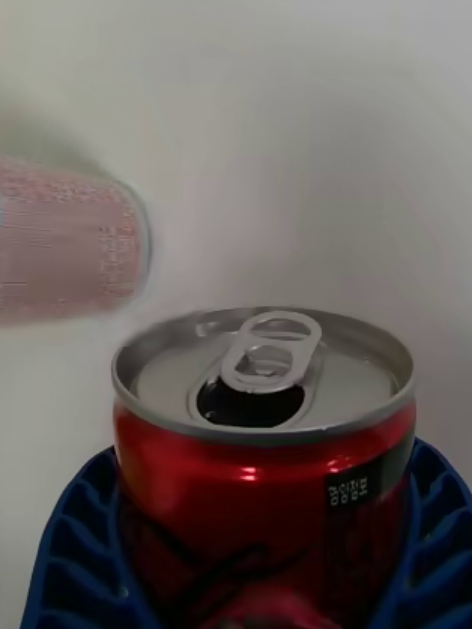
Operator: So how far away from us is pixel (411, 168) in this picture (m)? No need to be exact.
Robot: Approximately 0.18 m.
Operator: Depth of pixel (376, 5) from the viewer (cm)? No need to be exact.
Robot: 18 cm from the camera.
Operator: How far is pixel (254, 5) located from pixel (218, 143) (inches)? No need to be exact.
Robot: They're about 2 in apart.
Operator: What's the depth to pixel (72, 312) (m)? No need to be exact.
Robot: Depth: 0.19 m.
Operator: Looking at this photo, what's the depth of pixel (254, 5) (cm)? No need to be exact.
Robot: About 19 cm.
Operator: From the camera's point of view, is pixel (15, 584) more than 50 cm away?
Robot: Nope
